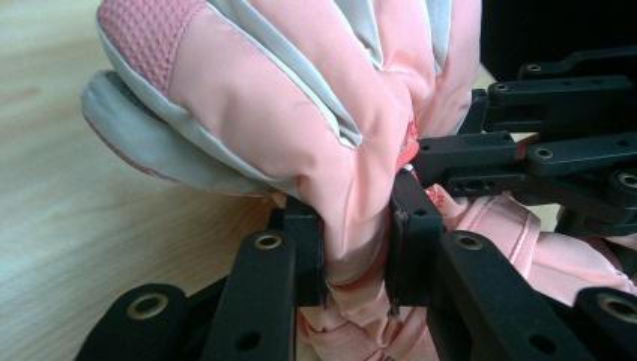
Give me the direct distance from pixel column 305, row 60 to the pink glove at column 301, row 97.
~0.8 cm

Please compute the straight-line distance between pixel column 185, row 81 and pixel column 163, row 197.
~10.0 cm

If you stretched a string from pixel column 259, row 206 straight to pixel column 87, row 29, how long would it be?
~13.0 cm

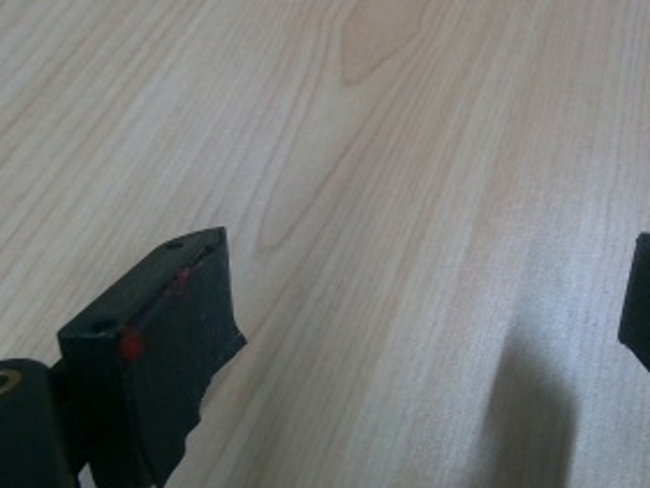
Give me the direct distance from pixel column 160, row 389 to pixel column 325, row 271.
~5.6 cm

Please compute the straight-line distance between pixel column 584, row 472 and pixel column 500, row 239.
~5.6 cm

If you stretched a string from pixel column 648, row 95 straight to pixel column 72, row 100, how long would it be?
~17.0 cm

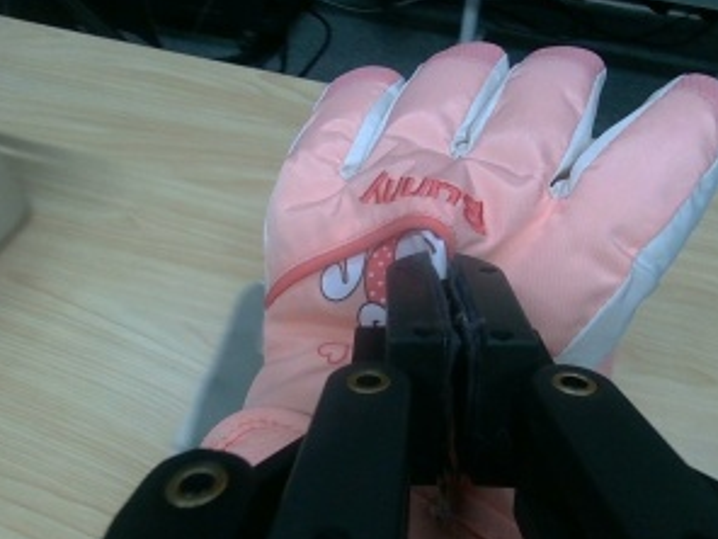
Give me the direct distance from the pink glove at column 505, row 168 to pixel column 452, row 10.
~187.2 cm

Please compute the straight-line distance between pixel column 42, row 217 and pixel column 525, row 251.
~33.6 cm

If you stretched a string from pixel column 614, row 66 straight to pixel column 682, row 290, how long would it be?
~153.9 cm

